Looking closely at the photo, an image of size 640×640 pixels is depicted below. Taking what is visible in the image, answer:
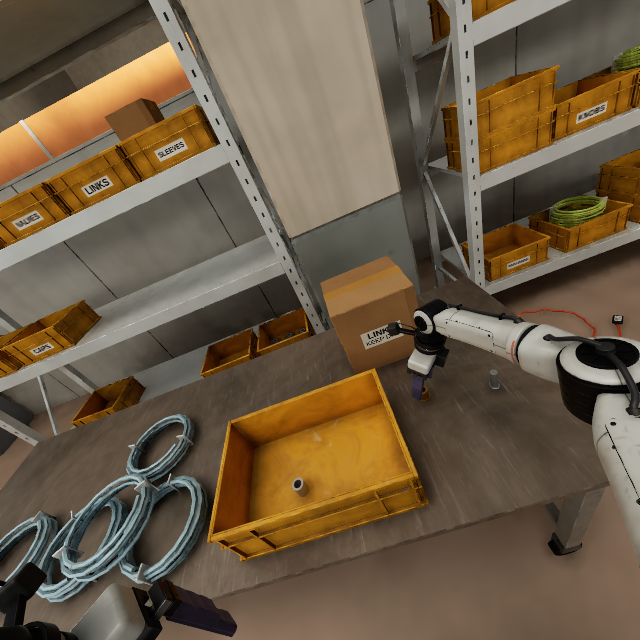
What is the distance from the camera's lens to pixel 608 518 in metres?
0.978

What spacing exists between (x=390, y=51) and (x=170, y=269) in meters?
2.310

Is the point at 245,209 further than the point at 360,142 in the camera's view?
Yes

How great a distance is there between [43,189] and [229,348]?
4.129ft

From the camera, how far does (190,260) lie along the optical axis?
97.12 inches

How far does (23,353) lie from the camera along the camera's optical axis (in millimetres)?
1581

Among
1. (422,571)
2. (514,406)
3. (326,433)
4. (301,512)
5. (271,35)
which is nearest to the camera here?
(301,512)

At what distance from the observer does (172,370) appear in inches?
88.55

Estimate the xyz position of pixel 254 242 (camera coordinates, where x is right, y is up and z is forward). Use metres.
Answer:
(-0.435, 0.515, 1.878)

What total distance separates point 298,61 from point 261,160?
352mm

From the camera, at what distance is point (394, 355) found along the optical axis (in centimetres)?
95.2

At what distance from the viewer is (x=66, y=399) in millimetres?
3147

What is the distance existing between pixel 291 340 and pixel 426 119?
1.920 m

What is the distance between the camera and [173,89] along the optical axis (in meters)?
6.111

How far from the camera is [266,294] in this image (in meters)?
2.734

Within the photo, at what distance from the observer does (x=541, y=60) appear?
1992 mm

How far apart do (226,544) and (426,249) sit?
2.656 meters

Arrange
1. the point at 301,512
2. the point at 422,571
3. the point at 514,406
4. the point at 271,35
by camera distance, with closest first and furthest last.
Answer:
the point at 301,512, the point at 514,406, the point at 271,35, the point at 422,571

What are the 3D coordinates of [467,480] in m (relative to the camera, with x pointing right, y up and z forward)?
(0.329, -0.358, 0.630)

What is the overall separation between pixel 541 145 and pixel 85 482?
238.7cm

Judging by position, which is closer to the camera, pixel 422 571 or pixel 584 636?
pixel 584 636

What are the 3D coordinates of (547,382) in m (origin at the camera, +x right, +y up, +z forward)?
(0.588, -0.161, 0.730)

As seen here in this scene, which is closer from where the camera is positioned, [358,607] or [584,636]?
[584,636]
